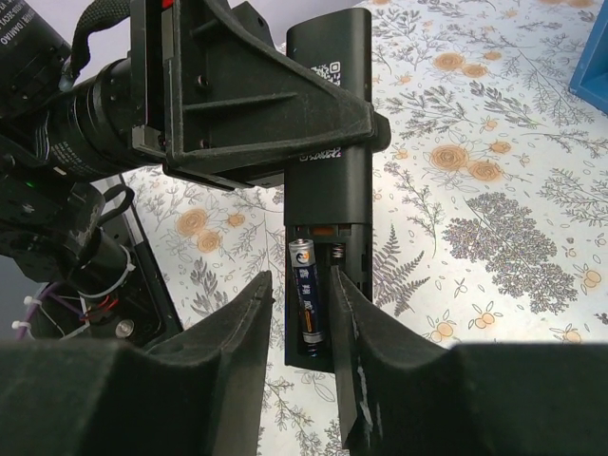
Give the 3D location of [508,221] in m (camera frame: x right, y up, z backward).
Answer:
(0.195, 0.010, -0.353)

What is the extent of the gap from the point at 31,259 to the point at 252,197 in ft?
0.729

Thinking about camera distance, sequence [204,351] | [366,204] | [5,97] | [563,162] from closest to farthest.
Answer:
[204,351], [366,204], [5,97], [563,162]

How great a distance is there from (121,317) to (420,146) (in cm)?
37.4

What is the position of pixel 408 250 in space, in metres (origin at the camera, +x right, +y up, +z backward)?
(0.100, -0.017, -0.359)

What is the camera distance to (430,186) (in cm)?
39.5

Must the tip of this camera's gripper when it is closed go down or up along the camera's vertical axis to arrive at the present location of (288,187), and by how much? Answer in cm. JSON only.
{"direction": "up", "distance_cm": 3.8}

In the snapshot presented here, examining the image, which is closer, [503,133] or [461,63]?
[503,133]

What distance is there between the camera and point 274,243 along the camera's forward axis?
1.302 ft

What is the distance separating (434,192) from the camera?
39.0 centimetres

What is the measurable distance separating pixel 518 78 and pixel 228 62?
0.437 metres

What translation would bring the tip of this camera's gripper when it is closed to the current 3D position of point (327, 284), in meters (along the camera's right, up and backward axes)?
(0.011, -0.002, -0.003)

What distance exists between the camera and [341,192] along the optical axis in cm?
14.7

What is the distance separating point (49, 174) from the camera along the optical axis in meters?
0.239

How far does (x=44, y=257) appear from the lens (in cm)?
30.3

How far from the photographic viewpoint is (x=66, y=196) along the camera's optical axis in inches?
9.85

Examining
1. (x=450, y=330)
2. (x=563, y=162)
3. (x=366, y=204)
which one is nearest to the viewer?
(x=366, y=204)

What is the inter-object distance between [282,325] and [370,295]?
0.208 meters

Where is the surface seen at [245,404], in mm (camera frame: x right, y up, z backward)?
(-14, -41, -89)

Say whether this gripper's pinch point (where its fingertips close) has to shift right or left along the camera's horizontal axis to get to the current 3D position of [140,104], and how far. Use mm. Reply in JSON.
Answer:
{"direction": "left", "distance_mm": 70}

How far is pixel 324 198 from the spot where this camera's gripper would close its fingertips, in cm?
3.4

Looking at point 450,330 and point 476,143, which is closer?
point 450,330

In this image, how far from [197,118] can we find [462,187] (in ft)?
1.010

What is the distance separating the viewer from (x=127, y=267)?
15.59 inches

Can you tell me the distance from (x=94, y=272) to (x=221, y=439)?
35.1 centimetres

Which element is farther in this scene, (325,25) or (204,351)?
(325,25)

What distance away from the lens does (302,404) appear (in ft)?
0.987
